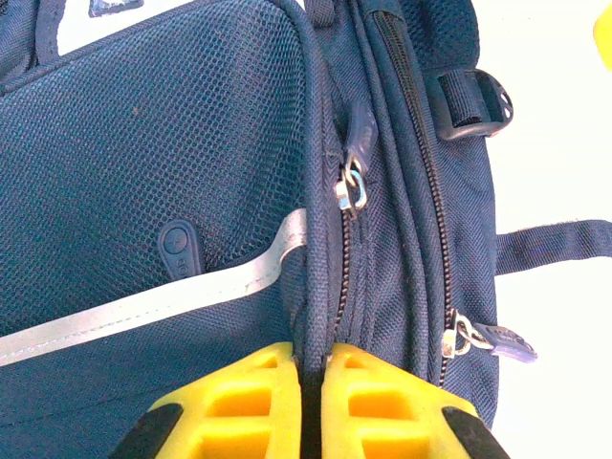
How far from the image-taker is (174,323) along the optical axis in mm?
111

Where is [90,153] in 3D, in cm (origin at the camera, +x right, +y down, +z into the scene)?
(-7.9, -2.8, 13.4)

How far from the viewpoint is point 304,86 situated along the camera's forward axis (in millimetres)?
104

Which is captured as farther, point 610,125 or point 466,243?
point 610,125

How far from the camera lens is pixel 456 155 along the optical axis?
0.15m

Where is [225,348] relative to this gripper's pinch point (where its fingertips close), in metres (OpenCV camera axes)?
(-0.026, 0.002, 0.019)

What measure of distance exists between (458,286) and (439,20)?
11.2cm

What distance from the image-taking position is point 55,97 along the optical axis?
0.462 ft

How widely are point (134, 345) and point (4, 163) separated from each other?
3.61 inches

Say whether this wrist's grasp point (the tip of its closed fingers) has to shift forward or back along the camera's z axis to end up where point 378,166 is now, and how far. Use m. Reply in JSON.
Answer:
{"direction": "forward", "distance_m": 0.023}

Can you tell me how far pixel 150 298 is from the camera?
0.12 metres

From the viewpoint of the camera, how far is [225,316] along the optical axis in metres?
0.11

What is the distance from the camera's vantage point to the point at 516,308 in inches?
7.86

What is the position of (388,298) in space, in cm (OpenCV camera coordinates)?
(2.3, 2.0, 10.5)

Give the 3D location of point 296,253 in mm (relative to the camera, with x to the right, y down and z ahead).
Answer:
(-2, 6, 90)

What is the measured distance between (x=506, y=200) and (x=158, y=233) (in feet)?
0.63

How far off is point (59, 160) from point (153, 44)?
5.5 centimetres

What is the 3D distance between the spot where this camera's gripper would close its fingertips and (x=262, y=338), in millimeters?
21

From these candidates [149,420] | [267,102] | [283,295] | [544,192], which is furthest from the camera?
[544,192]

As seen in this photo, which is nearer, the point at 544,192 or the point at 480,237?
the point at 480,237

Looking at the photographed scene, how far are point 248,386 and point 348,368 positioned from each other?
2.1cm

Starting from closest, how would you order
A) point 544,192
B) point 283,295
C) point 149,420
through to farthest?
point 149,420, point 283,295, point 544,192

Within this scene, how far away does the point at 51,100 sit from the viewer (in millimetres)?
141

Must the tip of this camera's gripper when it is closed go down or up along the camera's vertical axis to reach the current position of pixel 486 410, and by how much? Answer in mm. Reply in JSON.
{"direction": "down", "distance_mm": 28}

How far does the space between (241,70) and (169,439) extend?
4.17 inches

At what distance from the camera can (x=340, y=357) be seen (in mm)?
82

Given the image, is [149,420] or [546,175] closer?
[149,420]
